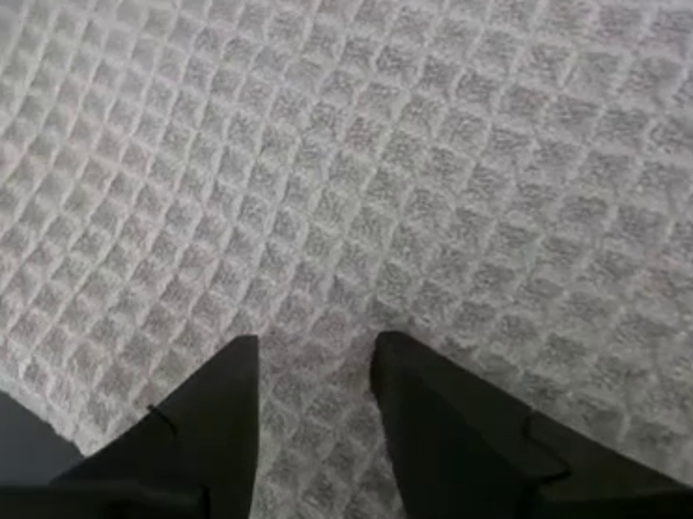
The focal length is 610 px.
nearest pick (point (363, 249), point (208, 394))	Point (208, 394)
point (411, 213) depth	4 in
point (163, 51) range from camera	5 in
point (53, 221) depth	5 in
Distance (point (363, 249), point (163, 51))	2 in
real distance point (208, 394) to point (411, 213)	2 in
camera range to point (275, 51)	4 in
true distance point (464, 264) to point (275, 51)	2 in
